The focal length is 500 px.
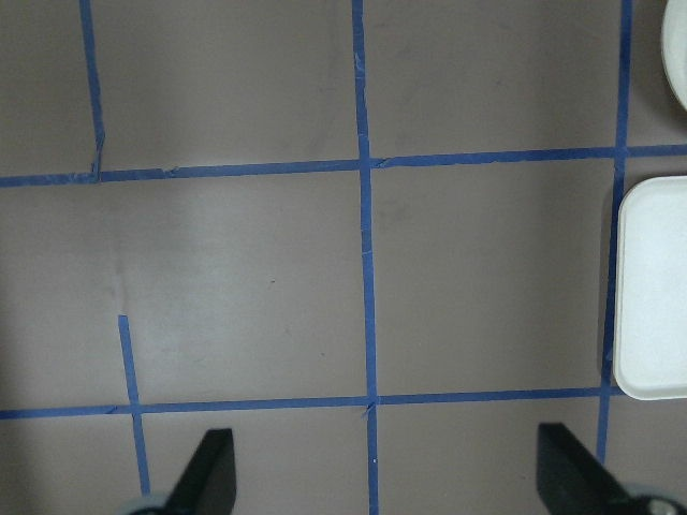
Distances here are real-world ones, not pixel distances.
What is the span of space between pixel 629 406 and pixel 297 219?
1.273 feet

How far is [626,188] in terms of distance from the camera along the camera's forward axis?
46.9 centimetres

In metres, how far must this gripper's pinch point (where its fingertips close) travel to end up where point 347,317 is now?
0.336

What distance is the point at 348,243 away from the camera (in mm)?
482

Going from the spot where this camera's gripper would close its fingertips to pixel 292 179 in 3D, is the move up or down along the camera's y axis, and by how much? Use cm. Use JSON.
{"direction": "up", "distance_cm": 13.1}

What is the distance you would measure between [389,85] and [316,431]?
0.352 m

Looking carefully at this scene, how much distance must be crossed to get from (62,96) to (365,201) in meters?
0.295

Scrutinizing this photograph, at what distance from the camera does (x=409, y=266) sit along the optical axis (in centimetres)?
48.6

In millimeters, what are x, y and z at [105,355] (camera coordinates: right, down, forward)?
(-244, 100, 506)

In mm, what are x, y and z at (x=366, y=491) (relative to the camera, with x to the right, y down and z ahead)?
(22, 251, 534)

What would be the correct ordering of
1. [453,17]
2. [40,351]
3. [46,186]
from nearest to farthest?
1. [453,17]
2. [46,186]
3. [40,351]

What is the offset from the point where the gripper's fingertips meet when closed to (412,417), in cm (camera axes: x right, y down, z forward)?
(5.7, 10.8, 35.6)

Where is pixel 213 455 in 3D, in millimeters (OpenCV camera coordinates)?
(-34, 51, 128)

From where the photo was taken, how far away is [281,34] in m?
0.447

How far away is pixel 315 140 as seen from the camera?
1.522 feet

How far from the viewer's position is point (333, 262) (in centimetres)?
48.6

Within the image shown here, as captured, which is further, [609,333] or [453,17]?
[609,333]

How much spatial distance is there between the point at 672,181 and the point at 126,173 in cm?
51.3

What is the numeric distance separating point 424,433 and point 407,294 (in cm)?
15.2

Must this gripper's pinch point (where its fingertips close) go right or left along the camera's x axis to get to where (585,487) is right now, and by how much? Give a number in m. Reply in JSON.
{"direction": "right", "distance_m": 0.044}

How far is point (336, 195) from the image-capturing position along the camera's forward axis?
1.553ft

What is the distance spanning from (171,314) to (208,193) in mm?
128

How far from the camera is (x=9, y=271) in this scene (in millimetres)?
490

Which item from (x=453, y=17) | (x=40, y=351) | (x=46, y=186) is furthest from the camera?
(x=40, y=351)

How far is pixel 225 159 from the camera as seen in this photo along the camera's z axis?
18.41 inches

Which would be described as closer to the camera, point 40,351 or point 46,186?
point 46,186

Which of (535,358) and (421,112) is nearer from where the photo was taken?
(421,112)
